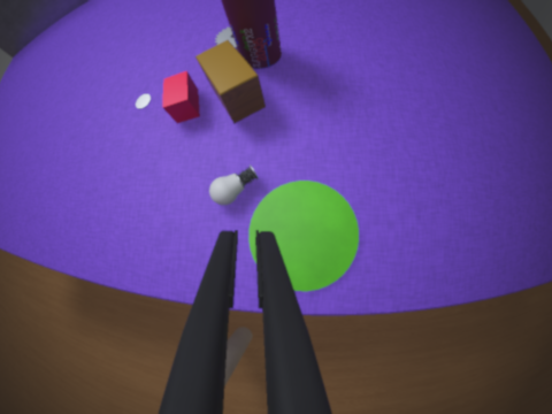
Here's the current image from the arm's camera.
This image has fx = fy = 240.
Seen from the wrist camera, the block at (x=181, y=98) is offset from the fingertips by 71 millimeters left.
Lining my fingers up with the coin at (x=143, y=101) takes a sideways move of 144 millimeters left.
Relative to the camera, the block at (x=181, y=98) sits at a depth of 233 millimeters.
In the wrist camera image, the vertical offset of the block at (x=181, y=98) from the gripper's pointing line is 63 millimeters up.
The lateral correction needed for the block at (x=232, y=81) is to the left.
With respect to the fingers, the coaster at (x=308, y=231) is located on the right.
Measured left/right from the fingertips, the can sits 7 millimeters right.
